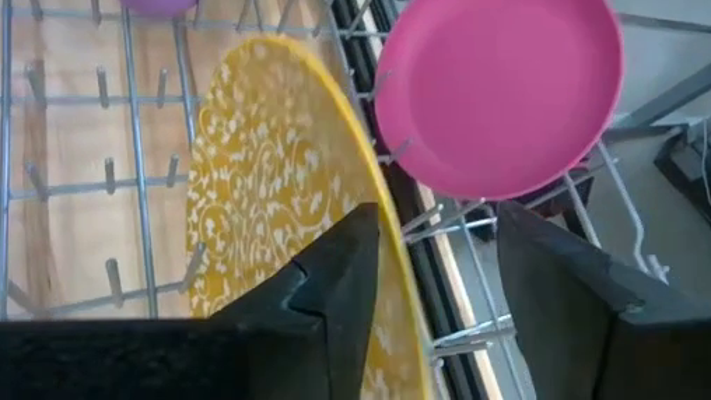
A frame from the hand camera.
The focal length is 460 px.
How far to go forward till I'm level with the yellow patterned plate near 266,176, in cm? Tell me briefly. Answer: The axial distance from the jaws to the yellow patterned plate near 266,176 is 6.1 centimetres.
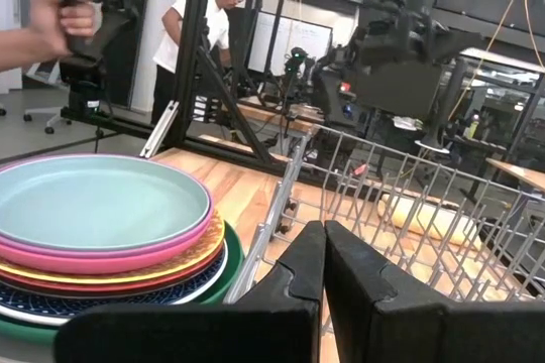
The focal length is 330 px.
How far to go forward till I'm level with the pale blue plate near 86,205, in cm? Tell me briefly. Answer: The axial distance from the jaws to the pale blue plate near 86,205 is 18.7 centimetres.
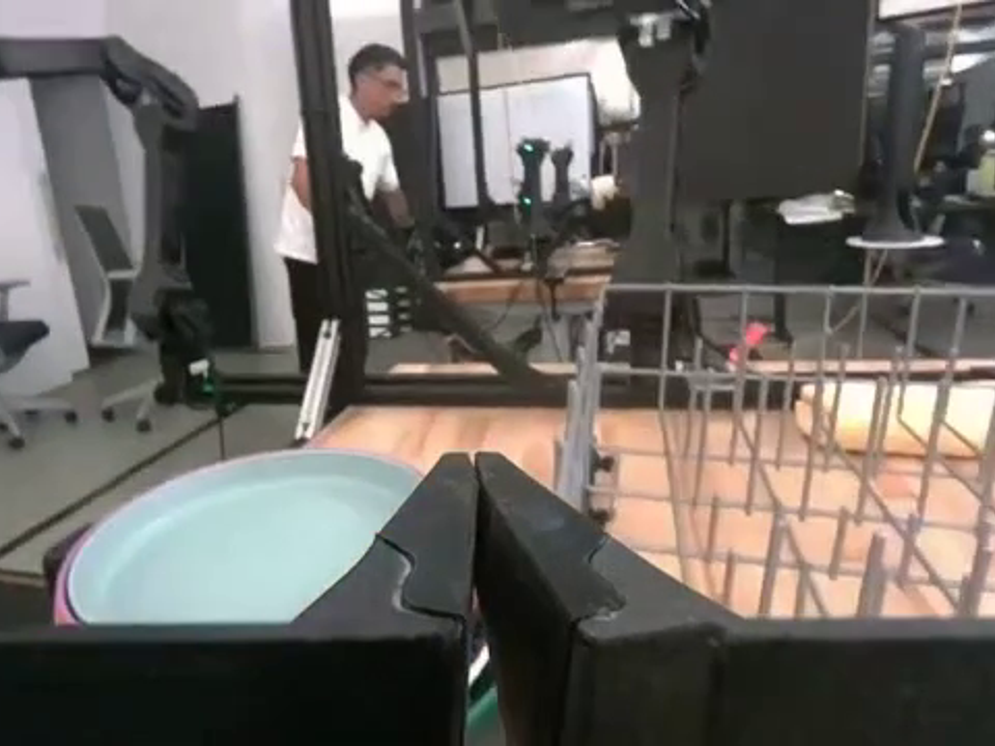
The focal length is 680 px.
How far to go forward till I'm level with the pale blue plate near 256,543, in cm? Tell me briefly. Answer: The axial distance from the jaws to the pale blue plate near 256,543 is 21.8 centimetres.
